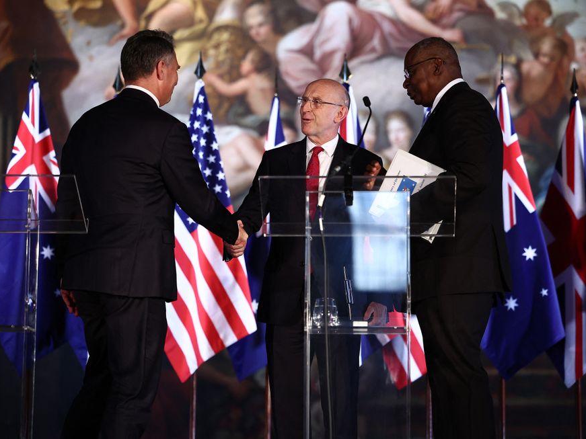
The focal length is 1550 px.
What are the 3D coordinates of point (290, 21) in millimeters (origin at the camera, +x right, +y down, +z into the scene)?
(-20, -1475, 11485)

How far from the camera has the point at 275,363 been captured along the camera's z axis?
23.0ft

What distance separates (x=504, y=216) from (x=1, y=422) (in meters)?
4.17

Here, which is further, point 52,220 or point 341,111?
point 341,111

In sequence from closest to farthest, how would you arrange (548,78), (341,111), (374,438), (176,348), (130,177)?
(374,438), (130,177), (341,111), (176,348), (548,78)

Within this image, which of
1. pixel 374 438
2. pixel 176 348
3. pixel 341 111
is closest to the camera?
pixel 374 438

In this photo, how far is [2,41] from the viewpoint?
1149cm

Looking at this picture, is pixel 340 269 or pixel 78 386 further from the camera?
pixel 78 386

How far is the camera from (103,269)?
19.7ft

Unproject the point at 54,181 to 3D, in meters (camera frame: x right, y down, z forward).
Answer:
(-1.32, -0.21, 8.59)

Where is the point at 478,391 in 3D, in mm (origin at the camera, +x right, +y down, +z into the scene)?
(696, 645, 5785)

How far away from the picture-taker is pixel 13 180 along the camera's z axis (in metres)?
9.41

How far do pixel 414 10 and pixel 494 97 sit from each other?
3.09 feet

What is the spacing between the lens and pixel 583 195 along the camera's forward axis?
371 inches

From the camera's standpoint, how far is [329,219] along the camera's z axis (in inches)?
207

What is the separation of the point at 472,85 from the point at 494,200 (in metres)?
5.16

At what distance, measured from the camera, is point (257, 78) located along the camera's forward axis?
11.4 metres

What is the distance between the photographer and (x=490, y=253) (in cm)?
605

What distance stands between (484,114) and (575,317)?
3.34m

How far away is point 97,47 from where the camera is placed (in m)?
11.5

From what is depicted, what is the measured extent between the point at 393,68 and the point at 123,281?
5.76 meters

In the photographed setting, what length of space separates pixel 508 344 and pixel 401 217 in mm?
4214
